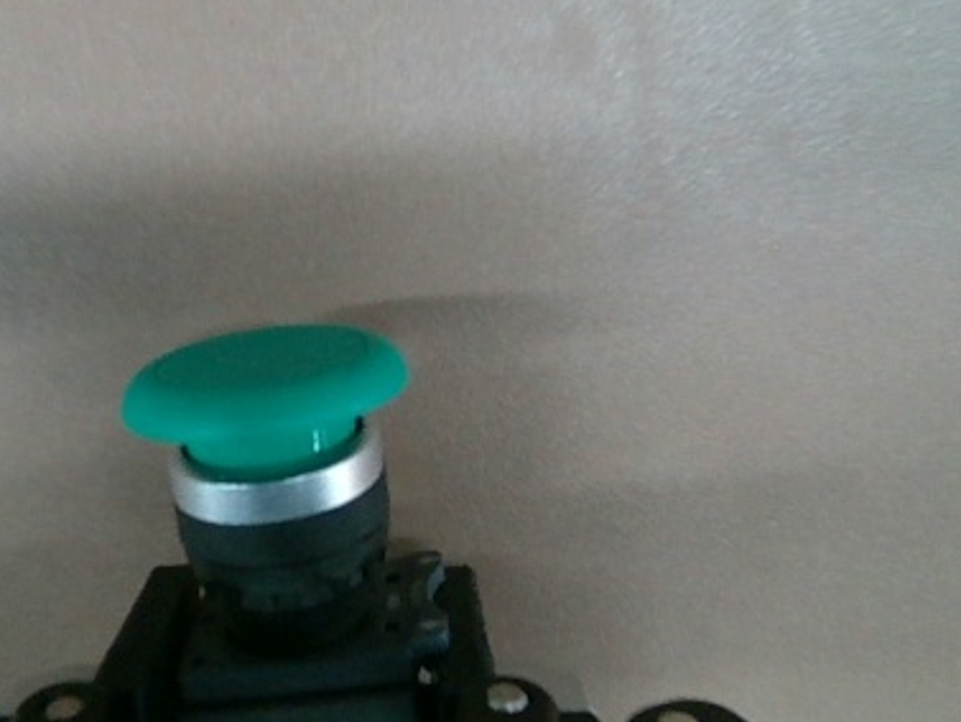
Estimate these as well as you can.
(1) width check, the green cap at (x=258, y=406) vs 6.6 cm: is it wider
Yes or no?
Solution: No.
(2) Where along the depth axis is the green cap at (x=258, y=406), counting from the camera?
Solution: 0.12 m.
